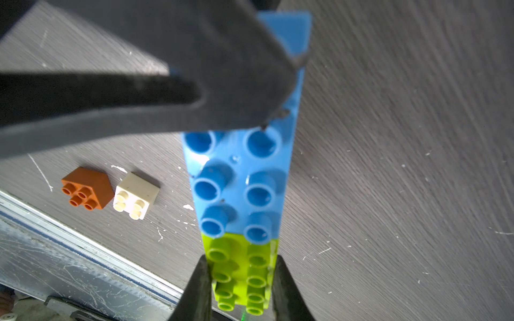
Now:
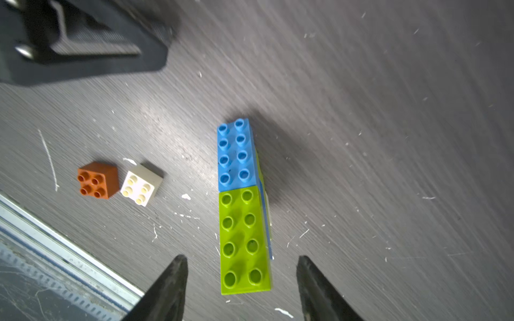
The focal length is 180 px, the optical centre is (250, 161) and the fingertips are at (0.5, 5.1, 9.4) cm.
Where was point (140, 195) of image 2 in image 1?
[135, 211]
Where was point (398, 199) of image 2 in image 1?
[457, 231]
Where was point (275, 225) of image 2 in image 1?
[290, 240]
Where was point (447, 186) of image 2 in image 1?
out of view
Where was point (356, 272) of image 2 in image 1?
[379, 287]
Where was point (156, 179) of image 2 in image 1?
[151, 192]
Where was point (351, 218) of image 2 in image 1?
[387, 243]
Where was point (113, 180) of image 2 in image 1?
[104, 189]
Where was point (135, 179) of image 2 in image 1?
[125, 195]
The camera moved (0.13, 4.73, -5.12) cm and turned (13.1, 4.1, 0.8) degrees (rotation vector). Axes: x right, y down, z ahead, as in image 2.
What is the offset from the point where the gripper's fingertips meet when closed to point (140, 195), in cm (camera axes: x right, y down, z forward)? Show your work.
In image 1: (135, 211)
Lens distortion: small
Corrected for the turn = (135, 211) rotated by (-13.1, -4.1, -0.8) degrees = (104, 266)
Disparity in y = 266 - 195 = 71 px
Pixels from centre = 266 - 161 = 105 px
Depth = (focal length × move down - pixels from centre × move ahead) / disparity = (180 × 4.73 - 105 × (-5.12)) / 71 = (851.4 - (-537.6)) / 71 = 1389 / 71 = 19.6 cm
Right of the camera ≈ -12.0 cm
Down from the camera ≈ 3.5 cm
Offset = (right, down, depth) - fingertips = (-12.0, 3.5, 19.6) - (0.5, 5.1, 9.4) = (-12.5, -1.6, 10.2) cm
Is that point where the fingertips would close? no
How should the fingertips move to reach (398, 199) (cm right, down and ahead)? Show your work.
In image 1: (457, 231)
Lens distortion: small
Corrected for the turn = (457, 231) rotated by (-13.1, -4.1, -0.8) degrees = (452, 273)
Disparity in y = 273 - 199 = 74 px
Pixels from centre = 273 - 161 = 112 px
Depth = (focal length × move down - pixels from centre × move ahead) / disparity = (180 × 4.73 - 112 × (-5.12)) / 74 = (851.4 - (-573.44)) / 74 = 1424.84 / 74 = 19.3 cm
Right of the camera ≈ 15.9 cm
Down from the camera ≈ 3.9 cm
Offset = (right, down, depth) - fingertips = (15.9, 3.9, 19.3) - (0.5, 5.1, 9.4) = (15.4, -1.2, 9.9) cm
Is that point where the fingertips would close? no
